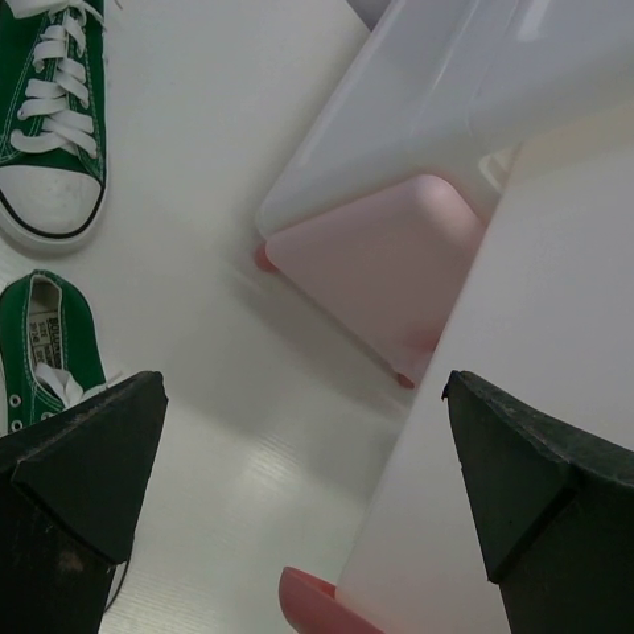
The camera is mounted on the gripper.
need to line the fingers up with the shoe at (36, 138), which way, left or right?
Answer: left
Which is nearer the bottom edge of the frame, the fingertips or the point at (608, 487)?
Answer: the point at (608, 487)
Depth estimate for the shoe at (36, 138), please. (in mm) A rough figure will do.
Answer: 353 millimetres
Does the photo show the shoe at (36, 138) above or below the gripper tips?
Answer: above
